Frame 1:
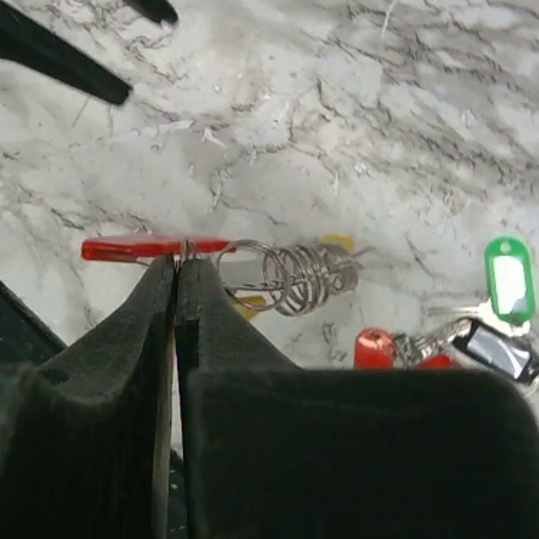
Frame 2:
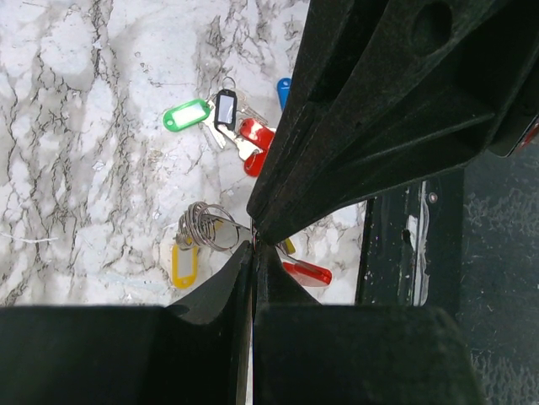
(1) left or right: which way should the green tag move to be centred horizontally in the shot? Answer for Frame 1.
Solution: Left.
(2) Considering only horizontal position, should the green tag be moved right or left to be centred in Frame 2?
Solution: Right.
